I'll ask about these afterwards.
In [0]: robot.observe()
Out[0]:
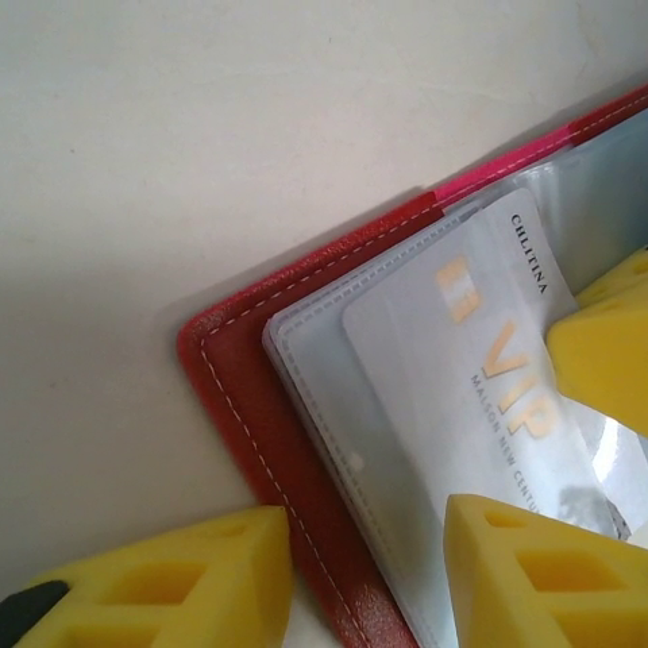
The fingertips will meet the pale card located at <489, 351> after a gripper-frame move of 2.5 cm to the right, 2.1 cm up and 2.4 cm forward.
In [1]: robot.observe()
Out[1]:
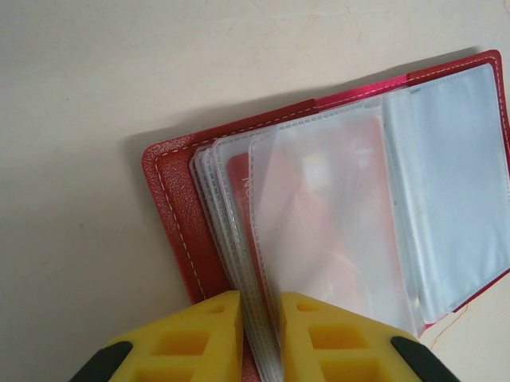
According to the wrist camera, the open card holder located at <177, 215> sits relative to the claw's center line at 2.7 cm up.
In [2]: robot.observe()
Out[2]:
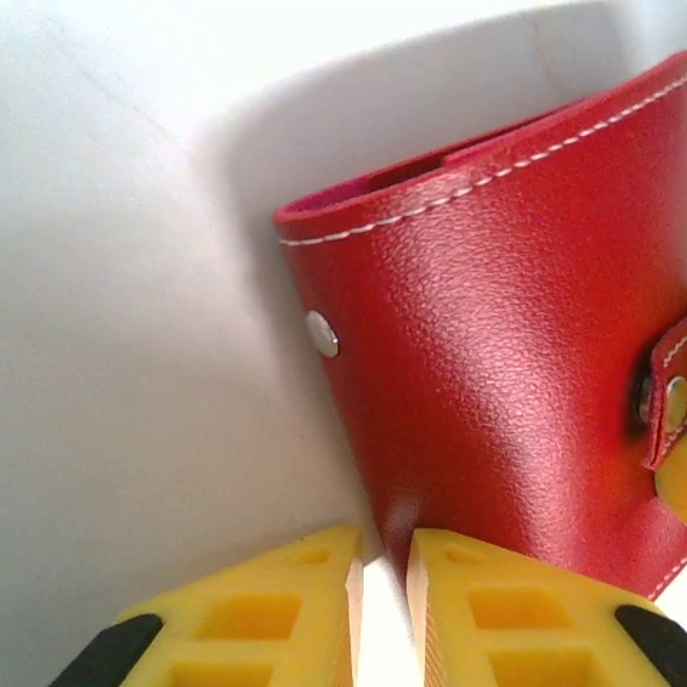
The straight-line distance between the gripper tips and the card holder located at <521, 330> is 4.3 cm.
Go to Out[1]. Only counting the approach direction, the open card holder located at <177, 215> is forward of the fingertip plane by 0.8 cm.
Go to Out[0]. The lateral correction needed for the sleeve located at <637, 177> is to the right.
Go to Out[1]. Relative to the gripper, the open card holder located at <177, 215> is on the left.
